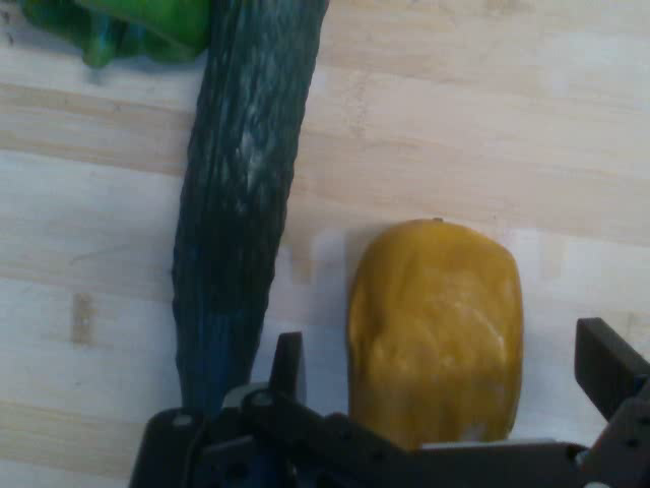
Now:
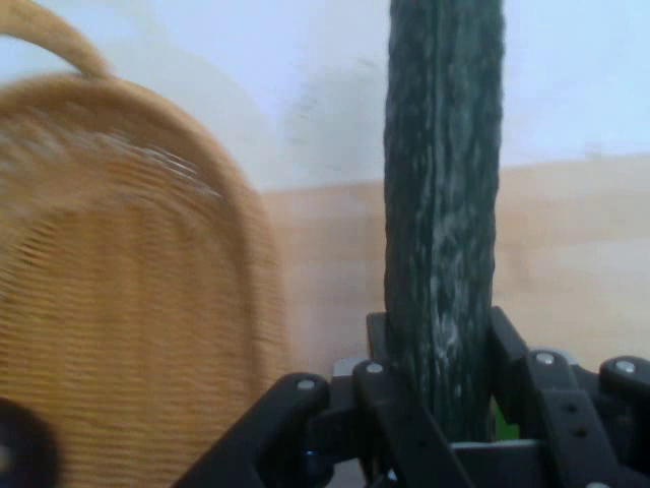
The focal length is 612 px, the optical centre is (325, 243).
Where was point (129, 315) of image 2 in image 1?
out of view
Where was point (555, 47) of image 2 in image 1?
out of view
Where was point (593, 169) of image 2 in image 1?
out of view
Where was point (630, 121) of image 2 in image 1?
out of view
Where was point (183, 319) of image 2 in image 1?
out of view
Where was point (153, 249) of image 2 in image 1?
out of view
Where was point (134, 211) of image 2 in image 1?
out of view
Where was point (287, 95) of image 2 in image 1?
out of view
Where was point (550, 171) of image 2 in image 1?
out of view
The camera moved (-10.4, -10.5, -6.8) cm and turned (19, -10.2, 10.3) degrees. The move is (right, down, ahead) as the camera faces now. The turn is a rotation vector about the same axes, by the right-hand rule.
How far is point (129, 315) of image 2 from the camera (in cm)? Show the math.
In image 1: out of view, so can't triangulate
Estimated depth ≈ 36.7 cm
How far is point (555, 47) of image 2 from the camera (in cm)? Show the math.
In image 1: out of view, so can't triangulate
Estimated depth ≈ 36.5 cm
